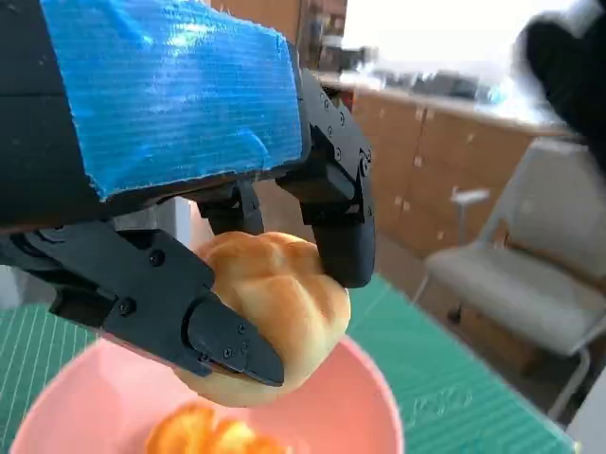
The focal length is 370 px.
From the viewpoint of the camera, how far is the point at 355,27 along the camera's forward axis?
9.140 ft

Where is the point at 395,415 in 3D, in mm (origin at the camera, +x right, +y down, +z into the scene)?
(54, 107, 212)

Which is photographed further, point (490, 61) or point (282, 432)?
point (490, 61)

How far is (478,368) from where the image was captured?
0.389m

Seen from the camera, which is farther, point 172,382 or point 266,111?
point 172,382

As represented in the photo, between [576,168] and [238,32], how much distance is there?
1474 mm

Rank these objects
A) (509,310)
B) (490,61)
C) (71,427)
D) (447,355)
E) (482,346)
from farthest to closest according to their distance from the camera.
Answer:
(490,61) → (482,346) → (509,310) → (447,355) → (71,427)

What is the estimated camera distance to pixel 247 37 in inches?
2.80

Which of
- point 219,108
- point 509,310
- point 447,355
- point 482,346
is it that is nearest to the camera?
point 219,108

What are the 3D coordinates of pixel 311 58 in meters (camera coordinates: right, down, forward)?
(0.082, -1.394, 3.008)

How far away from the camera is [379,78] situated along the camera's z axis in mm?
2606

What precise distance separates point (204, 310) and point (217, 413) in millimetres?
197

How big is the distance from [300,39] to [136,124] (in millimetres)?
3347

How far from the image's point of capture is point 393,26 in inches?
98.34

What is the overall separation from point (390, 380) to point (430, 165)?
1.735 meters

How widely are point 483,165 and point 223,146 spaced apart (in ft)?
6.070

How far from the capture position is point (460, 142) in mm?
1776

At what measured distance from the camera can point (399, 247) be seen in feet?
6.692

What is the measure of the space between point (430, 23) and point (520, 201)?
1489mm

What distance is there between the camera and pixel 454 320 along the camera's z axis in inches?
59.27

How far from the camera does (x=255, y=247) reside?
0.125 m

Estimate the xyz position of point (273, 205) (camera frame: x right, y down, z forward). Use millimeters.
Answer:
(-179, -148, 2328)

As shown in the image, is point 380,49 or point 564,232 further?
point 380,49
